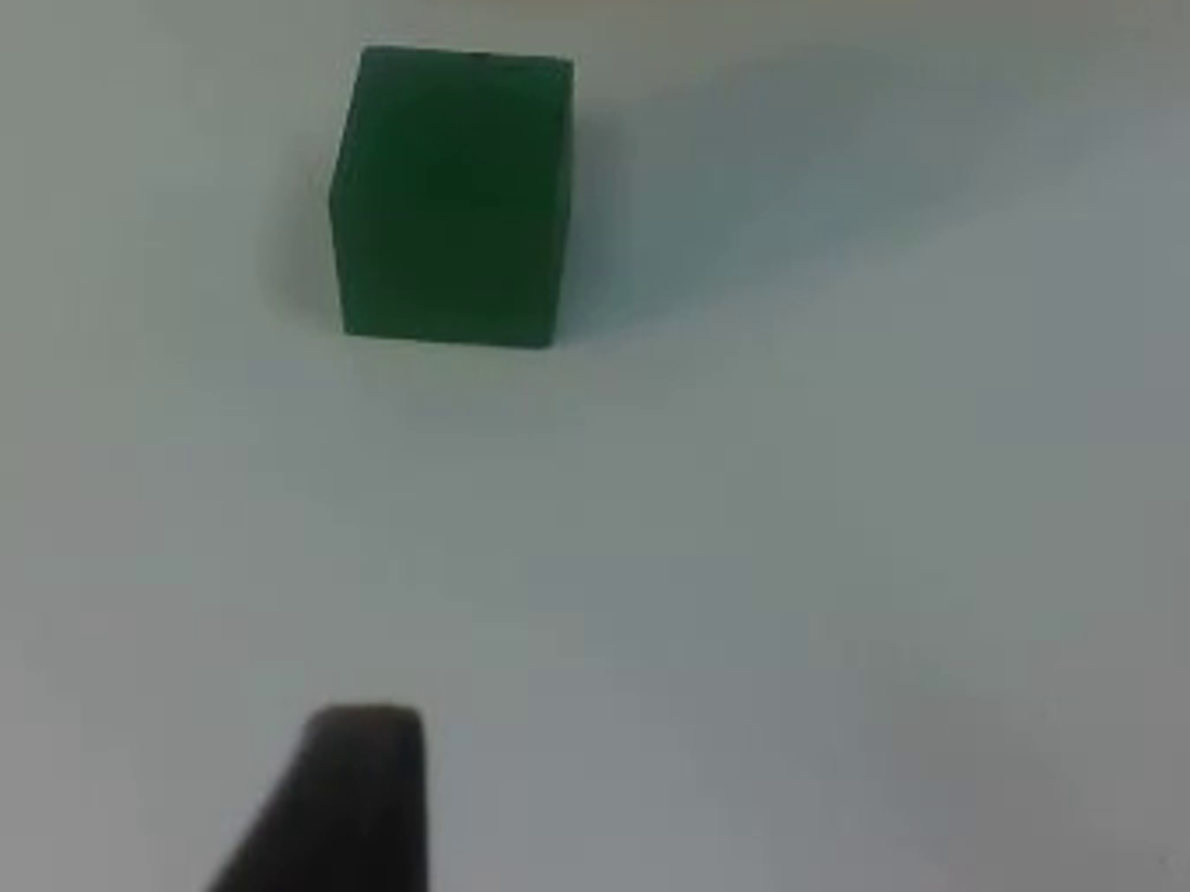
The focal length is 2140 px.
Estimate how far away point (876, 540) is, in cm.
46.4
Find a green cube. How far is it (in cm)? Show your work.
Position in the image: (453, 176)
Endpoints: (440, 341), (459, 55)
Size in pixels = √((459 - 440)² + (341 - 55)²) = 287 px
Physical size ≈ 6.7 cm
Depth = focal length × physical size / size in pixels = 2140 × 6.7 / 287 = 50.0 cm
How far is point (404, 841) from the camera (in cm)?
9.8
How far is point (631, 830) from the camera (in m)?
0.423
